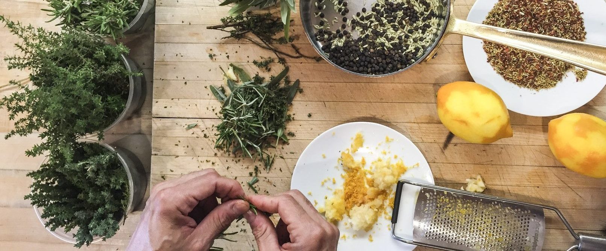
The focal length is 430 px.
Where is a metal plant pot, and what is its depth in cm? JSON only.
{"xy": [132, 188], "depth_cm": 44.4}
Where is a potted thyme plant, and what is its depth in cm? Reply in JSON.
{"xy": [87, 190], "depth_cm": 43.0}
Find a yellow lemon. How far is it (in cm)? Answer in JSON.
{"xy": [473, 112], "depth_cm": 39.3}
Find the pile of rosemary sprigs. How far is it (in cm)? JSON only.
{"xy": [254, 113], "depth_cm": 44.3}
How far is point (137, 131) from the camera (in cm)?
49.4
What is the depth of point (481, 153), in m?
0.460
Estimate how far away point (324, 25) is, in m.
0.460
